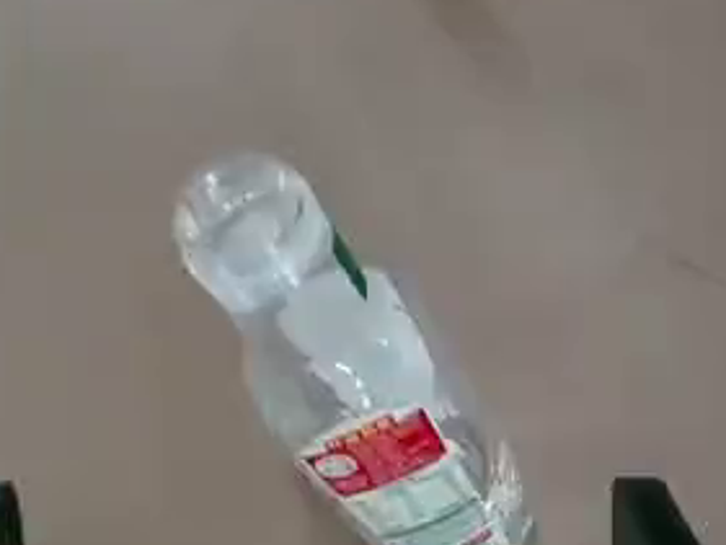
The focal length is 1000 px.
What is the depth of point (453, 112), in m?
0.58
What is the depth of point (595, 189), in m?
0.50
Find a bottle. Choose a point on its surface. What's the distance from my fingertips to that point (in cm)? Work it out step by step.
Where the fingertips would meet: at (325, 484), depth ≈ 15.6 cm
Bottle: at (363, 401), depth ≈ 30.6 cm
Forward = object depth − fingertip depth = 30.6 − 15.6 = 15.0 cm
Right of the fingertips ≈ 0.3 cm
Down from the fingertips ≈ 2.8 cm
Straight-line distance = √(forward² + right² + down²) = √(15.0² + 0.3² + 2.8²) = 15.3 cm
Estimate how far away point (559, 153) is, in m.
0.52
